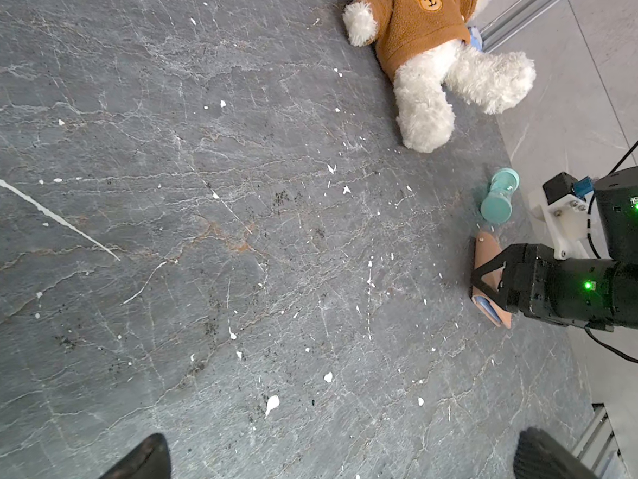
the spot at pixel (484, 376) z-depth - 0.415 meters
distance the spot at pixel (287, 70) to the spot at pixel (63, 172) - 0.219 meters
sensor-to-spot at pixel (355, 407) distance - 0.285 meters
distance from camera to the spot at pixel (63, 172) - 0.217 meters
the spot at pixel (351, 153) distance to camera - 0.388 meters
